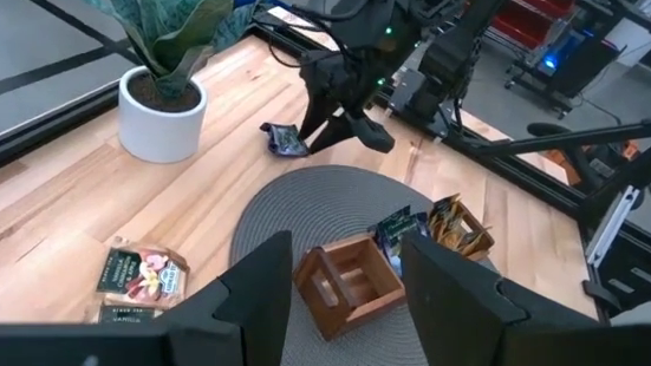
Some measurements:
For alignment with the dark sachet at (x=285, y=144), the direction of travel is left.
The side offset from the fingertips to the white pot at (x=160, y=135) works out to one hundred eighty-two millimetres left.
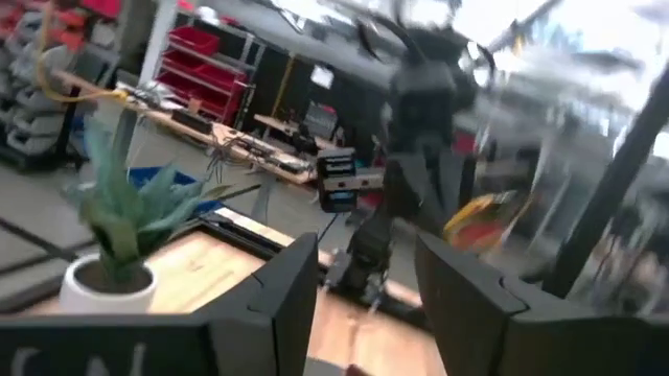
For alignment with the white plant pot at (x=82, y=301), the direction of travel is left.
